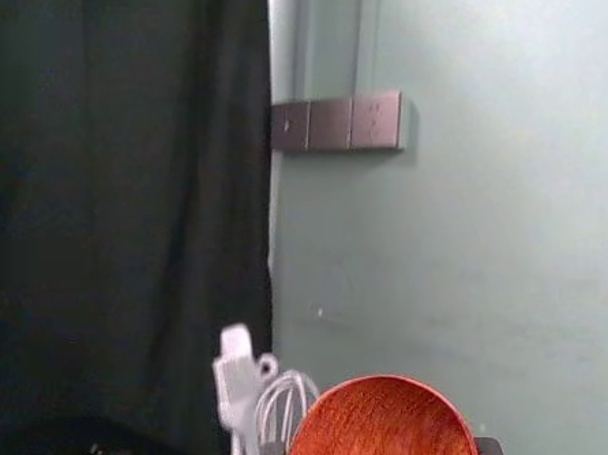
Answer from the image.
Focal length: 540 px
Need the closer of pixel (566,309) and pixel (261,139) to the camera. pixel (566,309)
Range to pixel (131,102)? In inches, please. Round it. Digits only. 35
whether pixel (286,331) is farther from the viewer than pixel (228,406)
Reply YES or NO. YES
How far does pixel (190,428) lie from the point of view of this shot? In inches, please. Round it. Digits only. 40
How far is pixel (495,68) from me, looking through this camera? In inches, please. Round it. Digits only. 31
